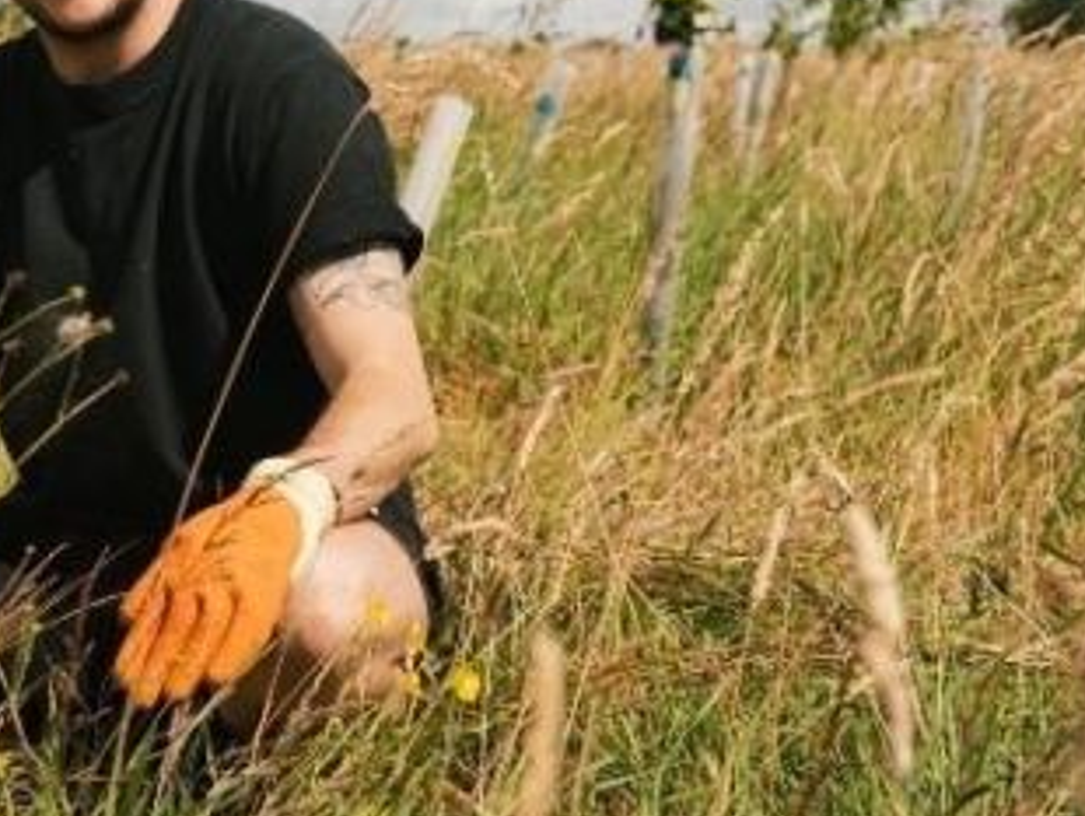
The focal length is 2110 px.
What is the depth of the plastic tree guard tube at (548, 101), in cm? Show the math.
Endpoints: (563, 56), (534, 161)
Physical size: about 28.7 cm
Size in pixels = sqrt((563 - 534)^2 + (161 - 56)^2) = 109 px
Distance from the camera = focal length * physical size / size in pixels = 2110 * 28.7 / 109 = 555.6 cm
